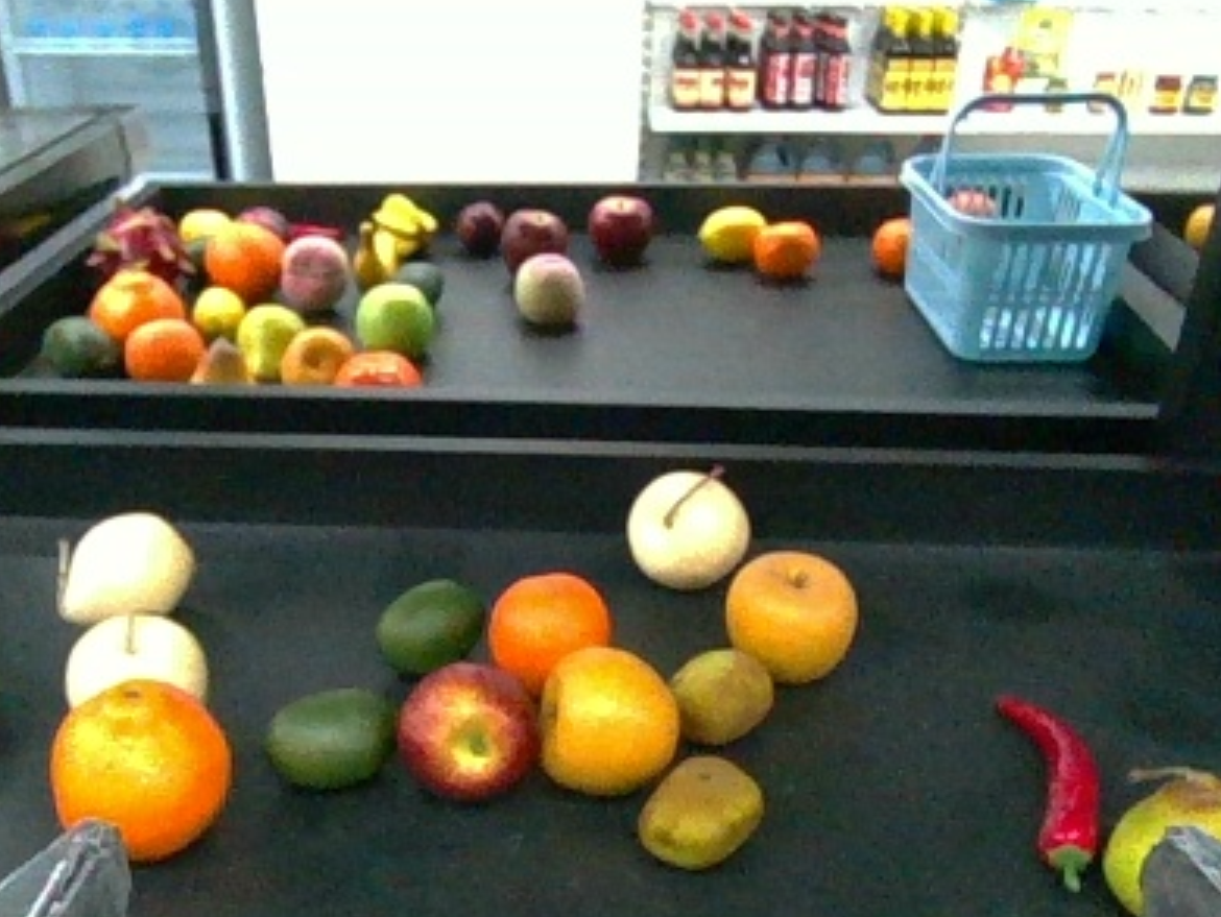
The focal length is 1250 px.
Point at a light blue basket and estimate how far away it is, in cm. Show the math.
Pixel: (1012, 286)
Endpoints: (912, 228), (1150, 228)
Size in pixels = 1150 - 912 = 238 px
Real size: about 26.6 cm
Depth = focal length * real size / size in pixels = 1250 * 26.6 / 238 = 139.7 cm
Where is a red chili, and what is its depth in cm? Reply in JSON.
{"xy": [1069, 840], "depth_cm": 65.7}
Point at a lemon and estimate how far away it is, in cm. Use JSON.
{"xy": [727, 233], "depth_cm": 170.0}
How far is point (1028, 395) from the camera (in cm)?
129.2
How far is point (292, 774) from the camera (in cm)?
71.4
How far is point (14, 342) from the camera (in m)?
1.310
